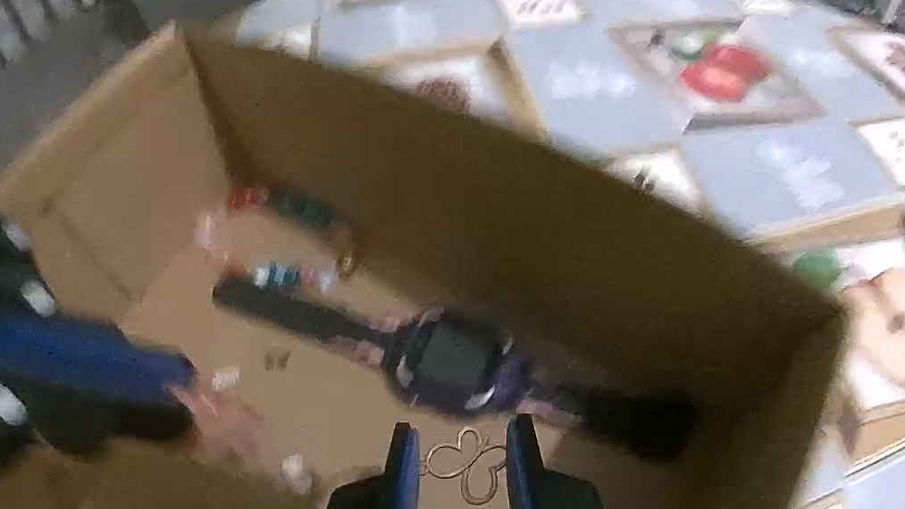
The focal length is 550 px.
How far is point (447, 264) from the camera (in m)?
0.240
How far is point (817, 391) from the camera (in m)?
0.114
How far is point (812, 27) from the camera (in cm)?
36.1
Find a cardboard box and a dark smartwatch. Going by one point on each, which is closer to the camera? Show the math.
Cardboard box: pixel (462, 212), depth ≈ 20.2 cm
Dark smartwatch: pixel (447, 362), depth ≈ 22.6 cm
Comparison: 20.2 < 22.6
Answer: cardboard box
